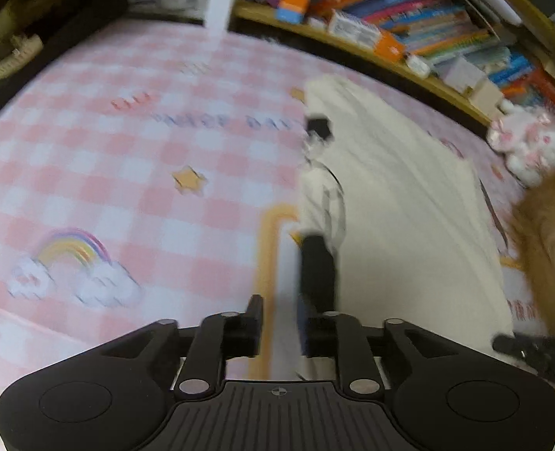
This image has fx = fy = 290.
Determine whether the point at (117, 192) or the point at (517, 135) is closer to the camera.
The point at (117, 192).
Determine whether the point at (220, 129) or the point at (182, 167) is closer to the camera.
The point at (182, 167).
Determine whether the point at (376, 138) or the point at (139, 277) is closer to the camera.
The point at (139, 277).
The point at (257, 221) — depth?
21.9 centimetres.
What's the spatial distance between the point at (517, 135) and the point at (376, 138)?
41.3 centimetres.
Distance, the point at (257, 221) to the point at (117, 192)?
11.1 centimetres.
